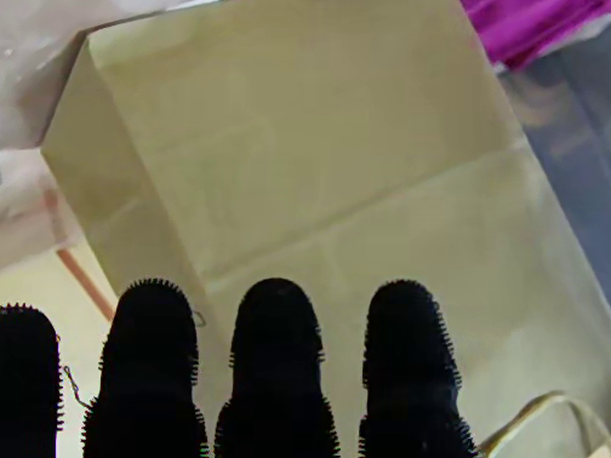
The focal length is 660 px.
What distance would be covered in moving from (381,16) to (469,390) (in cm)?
19.0

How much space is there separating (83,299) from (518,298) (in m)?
0.43

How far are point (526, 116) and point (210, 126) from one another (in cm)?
74.2

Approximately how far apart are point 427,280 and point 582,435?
0.404 ft

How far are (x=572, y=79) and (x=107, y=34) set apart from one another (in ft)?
2.80

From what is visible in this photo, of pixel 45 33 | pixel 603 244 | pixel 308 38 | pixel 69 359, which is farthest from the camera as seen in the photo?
pixel 603 244

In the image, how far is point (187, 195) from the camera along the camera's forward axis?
0.25m

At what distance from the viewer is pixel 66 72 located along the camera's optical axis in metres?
0.28

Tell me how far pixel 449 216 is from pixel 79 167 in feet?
0.57

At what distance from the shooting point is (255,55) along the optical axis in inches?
11.45

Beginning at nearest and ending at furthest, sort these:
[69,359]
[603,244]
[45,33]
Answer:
[45,33] < [69,359] < [603,244]

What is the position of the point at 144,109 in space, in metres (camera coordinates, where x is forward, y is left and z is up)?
(0.255, 0.062, 0.046)

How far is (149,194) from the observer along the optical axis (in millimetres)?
253

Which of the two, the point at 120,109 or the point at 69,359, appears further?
the point at 69,359

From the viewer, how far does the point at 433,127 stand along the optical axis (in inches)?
13.32

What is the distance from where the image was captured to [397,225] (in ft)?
1.00

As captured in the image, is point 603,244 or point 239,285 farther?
point 603,244

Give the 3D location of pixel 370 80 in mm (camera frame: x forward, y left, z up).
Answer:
(325, -31, 72)

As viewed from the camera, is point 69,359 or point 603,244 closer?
point 69,359

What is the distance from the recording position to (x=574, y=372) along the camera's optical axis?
13.56 inches

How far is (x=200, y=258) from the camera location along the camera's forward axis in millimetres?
250

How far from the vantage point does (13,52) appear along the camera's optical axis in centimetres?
24.2

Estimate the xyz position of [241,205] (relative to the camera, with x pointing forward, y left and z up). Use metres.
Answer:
(0.265, 0.026, 0.009)
